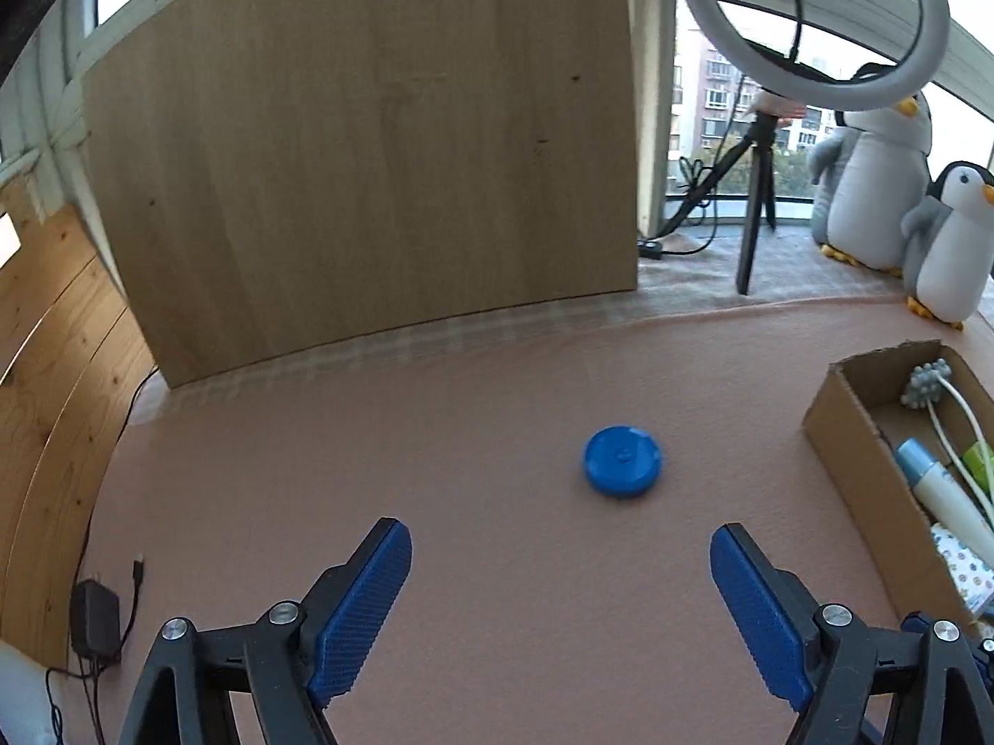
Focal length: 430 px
(1) For the blue round lid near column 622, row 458 to end up at the wooden board near column 366, row 130, does it shift right or left?
Solution: left
(2) Is the width of the blue round lid larger than 96 millimeters? Write 1 for yes and 0 for no.
Solution: 0
(3) Pretend the robot grabs the wooden board near column 366, row 130 and brings it to the cardboard box near column 856, row 420. Does the gripper carry it left or right in the frame?
Solution: right
(4) Toward the cardboard box near column 856, row 420, does the wooden board near column 366, row 130 need to move up or down in the image?
Solution: down
(5) When the blue round lid is moved to the wooden board near column 366, row 130, is the motion up or down in the image?
Solution: up
